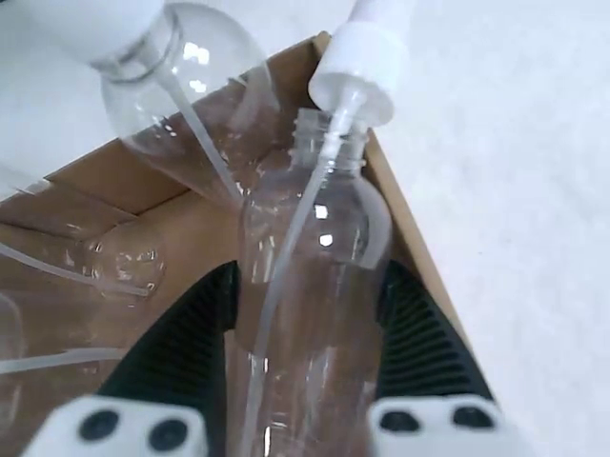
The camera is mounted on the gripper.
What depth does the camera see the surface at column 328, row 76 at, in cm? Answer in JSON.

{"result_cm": 12.1}

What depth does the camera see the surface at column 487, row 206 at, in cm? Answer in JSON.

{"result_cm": 16.5}

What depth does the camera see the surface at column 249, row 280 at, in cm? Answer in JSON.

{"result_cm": 13.2}

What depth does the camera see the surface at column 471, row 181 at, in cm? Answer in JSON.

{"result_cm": 17.0}

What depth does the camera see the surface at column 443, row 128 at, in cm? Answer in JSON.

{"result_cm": 18.1}

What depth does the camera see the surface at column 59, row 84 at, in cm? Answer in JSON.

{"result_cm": 27.2}

